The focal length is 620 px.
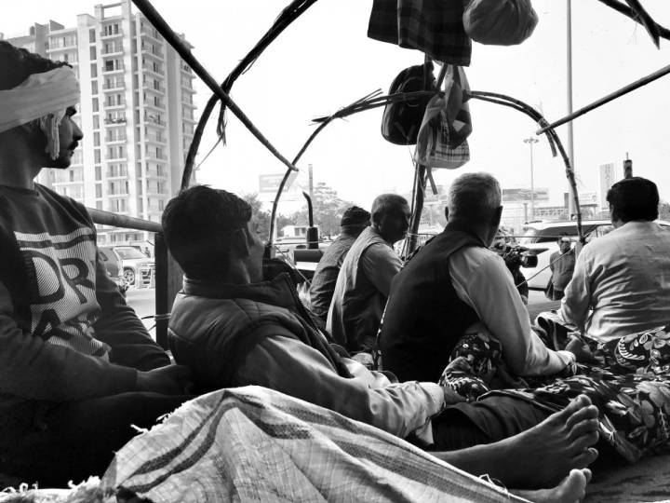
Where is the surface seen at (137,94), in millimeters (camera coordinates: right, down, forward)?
(-513, -406, 1605)

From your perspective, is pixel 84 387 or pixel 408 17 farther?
pixel 408 17

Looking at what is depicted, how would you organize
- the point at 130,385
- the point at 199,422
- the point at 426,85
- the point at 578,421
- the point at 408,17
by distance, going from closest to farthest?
1. the point at 199,422
2. the point at 130,385
3. the point at 578,421
4. the point at 408,17
5. the point at 426,85

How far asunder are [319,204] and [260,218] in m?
2.31

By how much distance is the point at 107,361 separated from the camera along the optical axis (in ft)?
4.57

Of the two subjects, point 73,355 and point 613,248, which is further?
point 613,248

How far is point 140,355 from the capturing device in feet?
5.14

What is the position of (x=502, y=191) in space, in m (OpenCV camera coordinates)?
(0.65, -0.23, 2.42)

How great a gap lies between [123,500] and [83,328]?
1.58 ft

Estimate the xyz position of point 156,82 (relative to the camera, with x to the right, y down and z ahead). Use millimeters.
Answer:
(-494, -468, 1716)

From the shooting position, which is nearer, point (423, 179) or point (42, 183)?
point (42, 183)

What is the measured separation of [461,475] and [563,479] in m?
0.51

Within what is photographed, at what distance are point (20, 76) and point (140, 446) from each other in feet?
2.60

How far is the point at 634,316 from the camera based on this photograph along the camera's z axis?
2.74m

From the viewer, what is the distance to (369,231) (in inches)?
141

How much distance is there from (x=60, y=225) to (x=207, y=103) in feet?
3.11

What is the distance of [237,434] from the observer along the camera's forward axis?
3.59 ft

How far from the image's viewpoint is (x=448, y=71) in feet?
11.4

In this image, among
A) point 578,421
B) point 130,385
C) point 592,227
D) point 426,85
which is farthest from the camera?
point 592,227

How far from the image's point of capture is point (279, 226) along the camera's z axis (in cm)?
396

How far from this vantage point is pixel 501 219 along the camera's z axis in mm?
2420

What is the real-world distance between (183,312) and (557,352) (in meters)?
1.53

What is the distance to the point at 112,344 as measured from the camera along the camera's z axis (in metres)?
1.50
